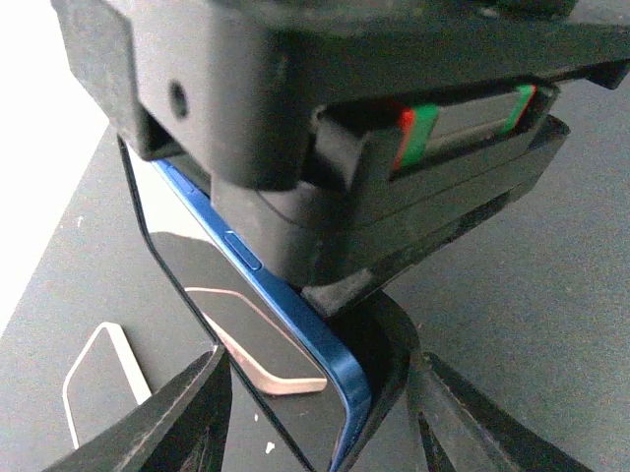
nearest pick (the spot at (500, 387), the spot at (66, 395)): the spot at (500, 387)
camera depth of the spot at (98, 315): 14 inches
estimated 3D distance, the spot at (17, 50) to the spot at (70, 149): 5 inches
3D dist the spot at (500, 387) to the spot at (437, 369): 3 inches
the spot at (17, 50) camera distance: 17 inches
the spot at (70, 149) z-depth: 20 inches
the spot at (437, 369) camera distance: 3 inches
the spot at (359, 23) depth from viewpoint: 1 inch
